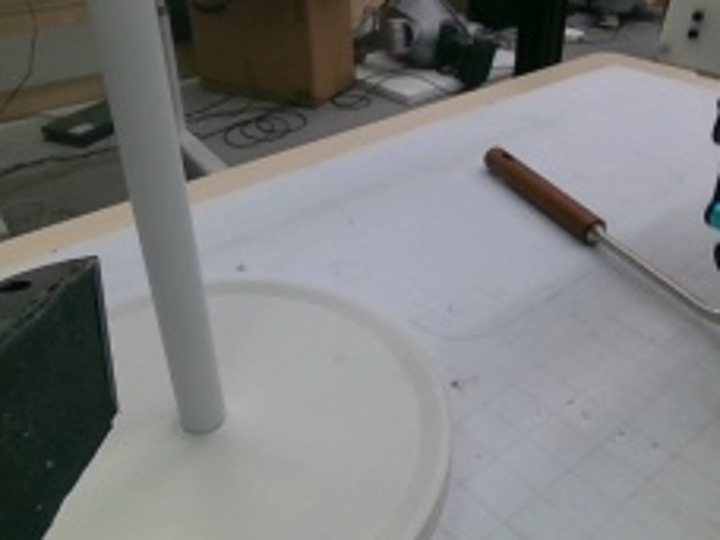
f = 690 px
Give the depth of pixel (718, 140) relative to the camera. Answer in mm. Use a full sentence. Pixel (718, 140) has a depth from the camera of 337 mm.
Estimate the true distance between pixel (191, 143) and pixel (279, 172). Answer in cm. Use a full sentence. The Euclidean distance from pixel (191, 143) to pixel (279, 172) measures 157.1 cm.
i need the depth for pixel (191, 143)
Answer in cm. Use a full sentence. From the lens, pixel (191, 143) is about 200.2 cm away.
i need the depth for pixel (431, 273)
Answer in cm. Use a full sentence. The z-distance from the camera to pixel (431, 273) is 40.0 cm.
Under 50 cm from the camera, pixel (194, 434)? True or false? True
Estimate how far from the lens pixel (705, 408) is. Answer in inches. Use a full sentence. Pixel (705, 408) lies at roughly 12.0 in from the camera.
